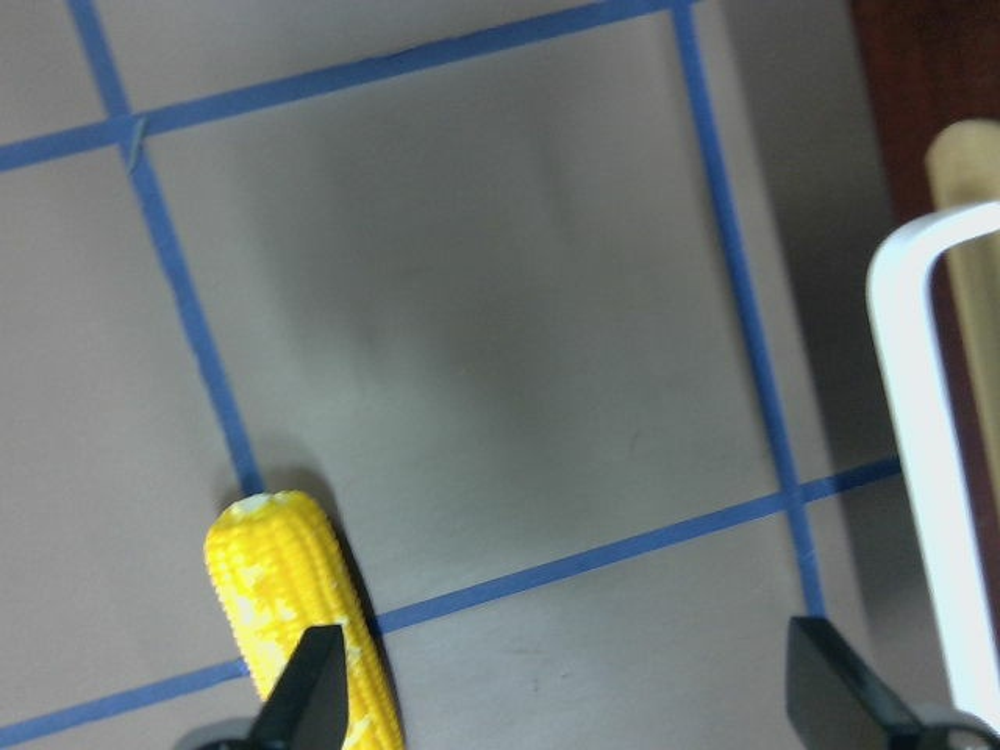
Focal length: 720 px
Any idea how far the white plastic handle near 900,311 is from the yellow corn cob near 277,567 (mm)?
232 mm

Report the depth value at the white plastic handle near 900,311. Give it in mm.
183 mm

